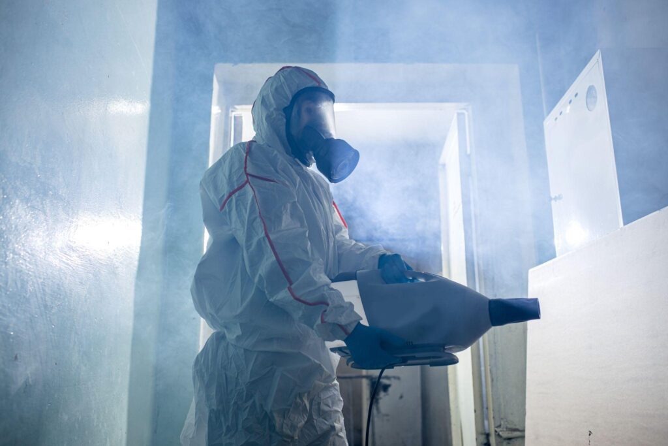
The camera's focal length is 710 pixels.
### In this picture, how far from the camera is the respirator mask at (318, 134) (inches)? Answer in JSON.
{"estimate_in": 75.5}

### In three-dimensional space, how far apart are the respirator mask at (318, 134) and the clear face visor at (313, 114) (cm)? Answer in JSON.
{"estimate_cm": 7.0}

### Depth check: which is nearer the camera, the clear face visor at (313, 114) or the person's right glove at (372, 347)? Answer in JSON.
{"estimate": "person's right glove"}

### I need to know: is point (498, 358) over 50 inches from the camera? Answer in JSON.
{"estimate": true}

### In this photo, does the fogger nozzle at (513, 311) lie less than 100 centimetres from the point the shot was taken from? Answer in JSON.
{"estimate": false}

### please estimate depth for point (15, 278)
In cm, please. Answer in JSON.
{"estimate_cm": 142.9}

